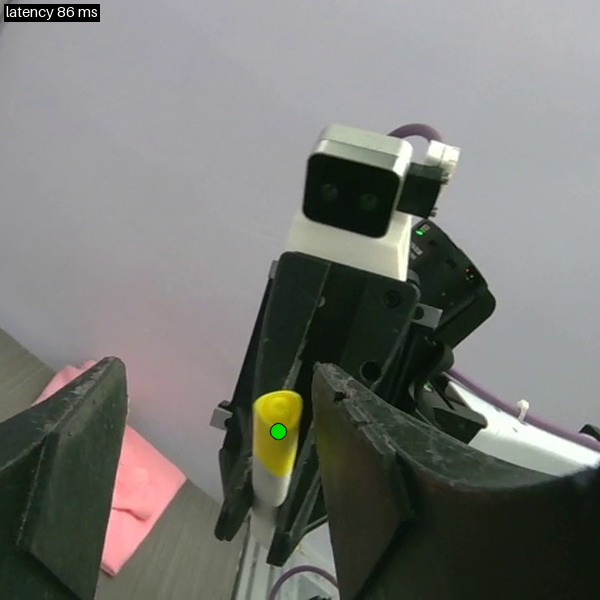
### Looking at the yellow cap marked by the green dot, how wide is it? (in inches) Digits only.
0.5

